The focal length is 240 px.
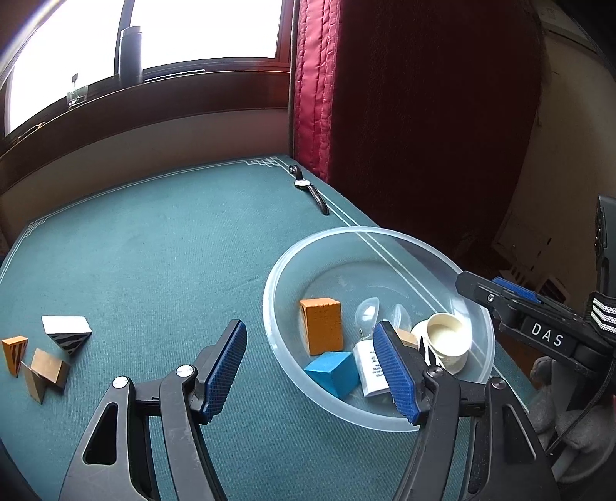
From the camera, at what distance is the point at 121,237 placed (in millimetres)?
275

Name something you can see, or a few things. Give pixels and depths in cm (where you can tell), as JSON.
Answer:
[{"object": "orange striped wedge", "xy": [14, 353]}, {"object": "white striped wedge", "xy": [67, 333]}, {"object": "red curtain", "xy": [385, 115], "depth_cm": 40.4}, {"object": "white adapter", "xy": [370, 370], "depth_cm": 15.8}, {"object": "clear plastic bowl", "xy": [410, 273]}, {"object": "wristwatch", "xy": [312, 190], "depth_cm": 39.1}]

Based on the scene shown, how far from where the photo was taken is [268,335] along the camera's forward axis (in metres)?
0.17

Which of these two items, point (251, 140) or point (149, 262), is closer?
point (149, 262)

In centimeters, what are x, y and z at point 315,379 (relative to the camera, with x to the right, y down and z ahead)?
(0.5, 8.9, 16.1)

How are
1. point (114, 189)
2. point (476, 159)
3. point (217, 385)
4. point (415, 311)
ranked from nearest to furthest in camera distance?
point (217, 385) < point (415, 311) < point (114, 189) < point (476, 159)

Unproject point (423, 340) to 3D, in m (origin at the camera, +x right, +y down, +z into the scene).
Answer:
(0.096, 0.066, 0.173)

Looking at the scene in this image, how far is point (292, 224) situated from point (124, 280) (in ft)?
0.79

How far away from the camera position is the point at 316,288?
247 millimetres

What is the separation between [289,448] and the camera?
12.8cm

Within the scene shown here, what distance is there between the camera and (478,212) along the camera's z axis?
0.94 meters

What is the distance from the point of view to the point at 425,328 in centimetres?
18.8

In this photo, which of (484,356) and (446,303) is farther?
(446,303)

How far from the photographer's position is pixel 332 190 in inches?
16.98

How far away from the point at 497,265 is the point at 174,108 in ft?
6.87

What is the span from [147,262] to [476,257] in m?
1.78

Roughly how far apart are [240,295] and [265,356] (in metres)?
0.07

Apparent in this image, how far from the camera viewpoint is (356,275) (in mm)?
268
